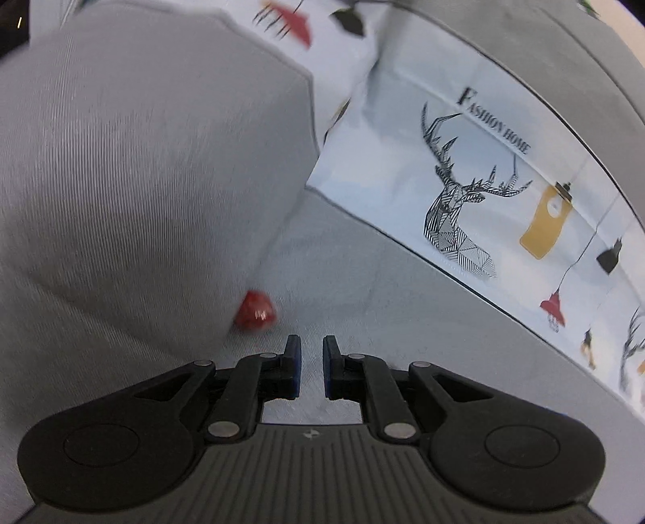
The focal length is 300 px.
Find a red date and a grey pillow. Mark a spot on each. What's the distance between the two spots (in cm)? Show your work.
Red date: pixel (254, 310), depth ≈ 21.6 cm
Grey pillow: pixel (141, 182), depth ≈ 11.1 cm
Difference in the image plane ≈ 7.5 cm
Depth difference = 21.6 − 11.1 = 10.5 cm
Total distance = √(difference in the image plane² + depth difference²) = √(7.5² + 10.5²) = 12.9 cm
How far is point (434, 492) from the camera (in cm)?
4.0
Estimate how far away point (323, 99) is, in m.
0.227
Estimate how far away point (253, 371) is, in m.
0.096
